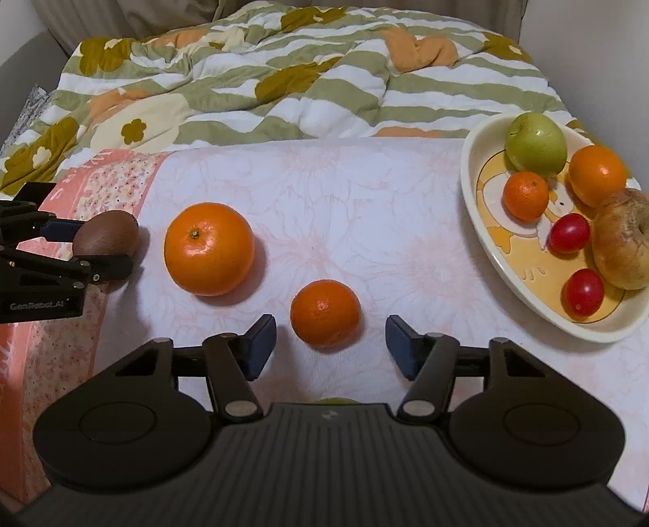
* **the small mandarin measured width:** 4 centimeters.
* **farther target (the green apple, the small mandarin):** The green apple.
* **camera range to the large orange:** 16 centimeters.
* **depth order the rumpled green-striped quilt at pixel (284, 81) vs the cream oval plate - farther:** The rumpled green-striped quilt.
